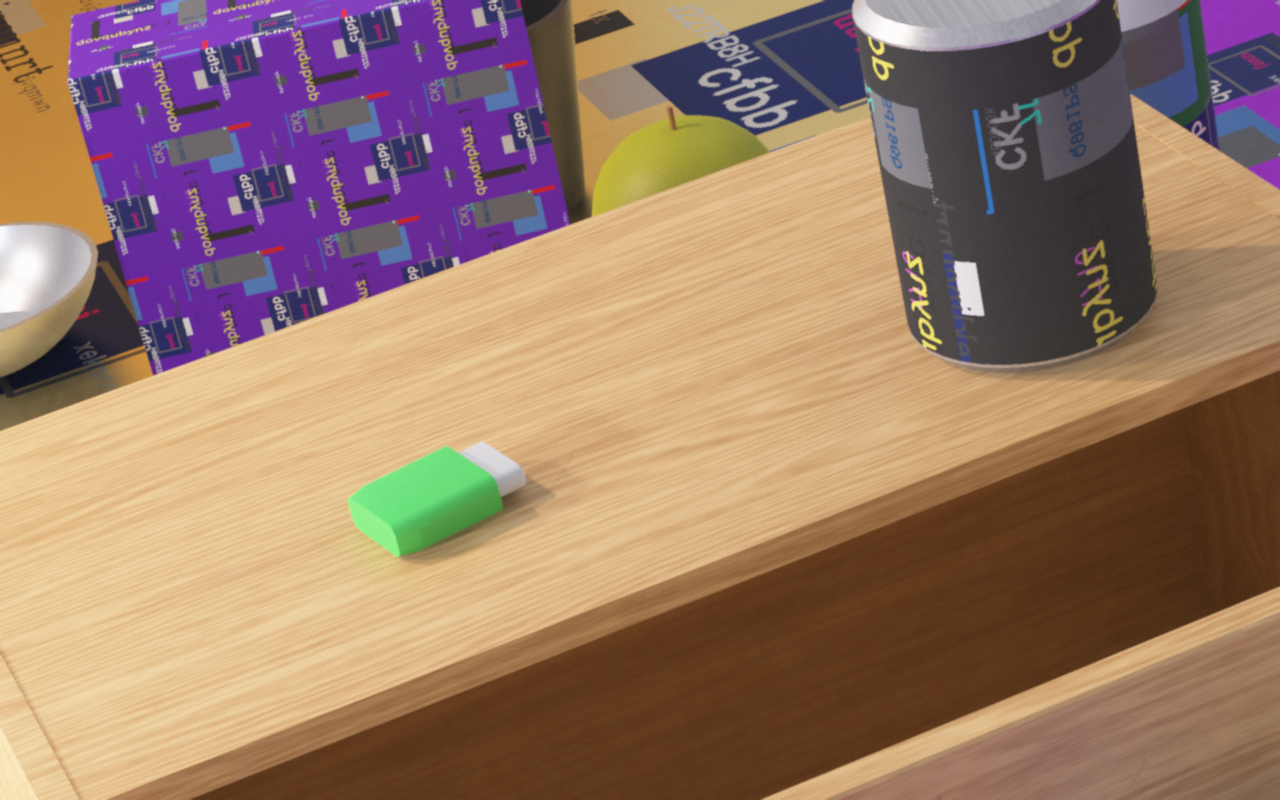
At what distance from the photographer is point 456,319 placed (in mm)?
1182

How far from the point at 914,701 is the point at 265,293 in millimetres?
311

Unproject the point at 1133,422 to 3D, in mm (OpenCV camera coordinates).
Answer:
(140, 6, 1064)

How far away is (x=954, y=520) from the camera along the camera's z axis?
3.937ft

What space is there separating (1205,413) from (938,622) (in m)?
0.109

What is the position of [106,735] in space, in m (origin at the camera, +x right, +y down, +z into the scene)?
(-0.143, 0.090, 1.009)

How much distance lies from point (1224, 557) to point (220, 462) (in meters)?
0.333

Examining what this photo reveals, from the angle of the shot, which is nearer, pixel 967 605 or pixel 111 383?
pixel 967 605

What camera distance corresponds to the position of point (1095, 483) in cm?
121.6

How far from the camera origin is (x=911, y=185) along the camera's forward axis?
106.5 centimetres

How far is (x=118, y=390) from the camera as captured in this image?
1184mm

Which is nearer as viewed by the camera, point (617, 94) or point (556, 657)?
point (556, 657)

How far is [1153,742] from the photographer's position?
3.195 ft

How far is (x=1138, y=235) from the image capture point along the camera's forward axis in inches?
42.53

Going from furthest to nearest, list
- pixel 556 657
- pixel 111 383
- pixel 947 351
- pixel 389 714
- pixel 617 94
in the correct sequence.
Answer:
pixel 617 94 → pixel 111 383 → pixel 556 657 → pixel 947 351 → pixel 389 714

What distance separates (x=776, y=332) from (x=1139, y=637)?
19.5 centimetres

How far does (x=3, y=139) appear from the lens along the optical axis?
1.828 meters
